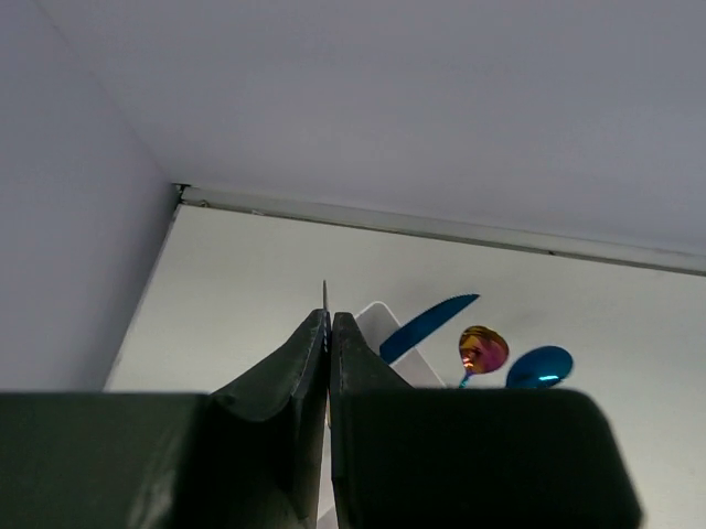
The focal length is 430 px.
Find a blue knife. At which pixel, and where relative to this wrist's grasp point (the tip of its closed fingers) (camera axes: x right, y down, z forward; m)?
(428,327), offset (0.069, 0.028, 0.194)

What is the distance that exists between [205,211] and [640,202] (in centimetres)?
51.3

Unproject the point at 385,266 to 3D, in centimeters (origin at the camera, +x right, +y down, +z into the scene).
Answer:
(4.5, -0.6, 52.3)

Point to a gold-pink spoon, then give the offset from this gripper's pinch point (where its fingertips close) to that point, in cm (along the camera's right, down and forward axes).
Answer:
(483,348), offset (10.7, 4.2, 17.5)

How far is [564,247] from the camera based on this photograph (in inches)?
20.36

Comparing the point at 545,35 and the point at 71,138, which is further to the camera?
the point at 71,138

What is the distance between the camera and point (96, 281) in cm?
49.7

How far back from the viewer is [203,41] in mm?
374

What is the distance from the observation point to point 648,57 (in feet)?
1.004

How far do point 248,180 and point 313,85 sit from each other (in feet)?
0.655

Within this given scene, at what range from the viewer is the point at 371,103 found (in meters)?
0.399

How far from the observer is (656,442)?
0.421m

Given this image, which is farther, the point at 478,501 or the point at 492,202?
the point at 492,202

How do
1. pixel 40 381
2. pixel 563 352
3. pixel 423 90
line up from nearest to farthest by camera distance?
pixel 563 352
pixel 423 90
pixel 40 381

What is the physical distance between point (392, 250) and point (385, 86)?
206 millimetres

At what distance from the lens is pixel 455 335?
482mm

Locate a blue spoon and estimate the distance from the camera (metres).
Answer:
(541, 366), 0.342 metres

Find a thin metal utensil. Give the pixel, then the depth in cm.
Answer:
(324, 290), 50.3 cm

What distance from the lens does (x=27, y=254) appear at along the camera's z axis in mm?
403

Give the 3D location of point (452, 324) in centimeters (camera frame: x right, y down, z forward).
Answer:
(11.7, 6.0, 48.7)

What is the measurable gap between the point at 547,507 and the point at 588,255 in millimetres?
555
